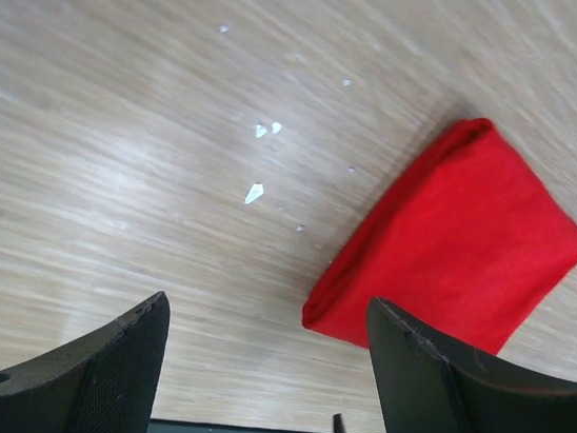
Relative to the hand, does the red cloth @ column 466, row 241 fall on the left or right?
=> right
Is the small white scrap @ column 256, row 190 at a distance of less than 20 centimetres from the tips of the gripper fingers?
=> yes
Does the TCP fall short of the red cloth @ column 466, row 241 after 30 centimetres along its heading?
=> no
